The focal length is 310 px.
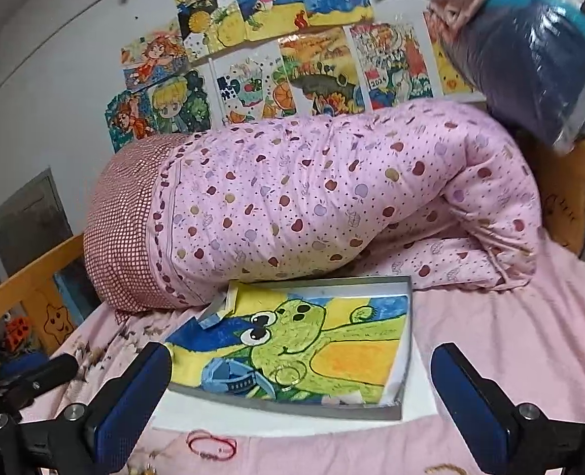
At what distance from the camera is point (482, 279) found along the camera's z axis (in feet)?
1.299

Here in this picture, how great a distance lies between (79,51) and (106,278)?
4.100 ft

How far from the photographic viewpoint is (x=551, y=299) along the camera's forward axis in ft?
1.015

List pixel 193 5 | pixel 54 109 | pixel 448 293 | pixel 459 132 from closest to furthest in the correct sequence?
pixel 459 132 < pixel 448 293 < pixel 193 5 < pixel 54 109

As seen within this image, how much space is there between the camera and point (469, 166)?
384 mm

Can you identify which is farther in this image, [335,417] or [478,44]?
[478,44]

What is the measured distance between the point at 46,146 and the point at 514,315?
1.900 meters

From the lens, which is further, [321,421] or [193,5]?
[193,5]

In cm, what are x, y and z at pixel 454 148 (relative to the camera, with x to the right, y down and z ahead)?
(21.9, -12.4, 37.1)

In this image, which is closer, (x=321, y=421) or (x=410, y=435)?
(x=410, y=435)

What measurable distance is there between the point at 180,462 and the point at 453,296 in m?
0.440

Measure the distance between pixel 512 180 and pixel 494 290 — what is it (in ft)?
0.542

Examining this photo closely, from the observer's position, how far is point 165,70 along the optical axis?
1.069 metres

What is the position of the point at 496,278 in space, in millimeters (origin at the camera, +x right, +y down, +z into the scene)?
(299, 55, 383)

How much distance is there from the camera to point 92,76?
3.542 feet

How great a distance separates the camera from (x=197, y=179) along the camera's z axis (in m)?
0.583

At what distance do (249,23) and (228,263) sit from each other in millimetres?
995

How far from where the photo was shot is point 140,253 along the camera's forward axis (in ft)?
1.853

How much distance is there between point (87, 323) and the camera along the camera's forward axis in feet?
1.982

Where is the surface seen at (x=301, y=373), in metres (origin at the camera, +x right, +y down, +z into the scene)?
(0.011, 0.178, 0.381)

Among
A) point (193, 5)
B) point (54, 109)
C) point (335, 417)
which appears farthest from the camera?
point (54, 109)

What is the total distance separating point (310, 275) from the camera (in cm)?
54.1

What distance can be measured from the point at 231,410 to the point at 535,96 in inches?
23.79
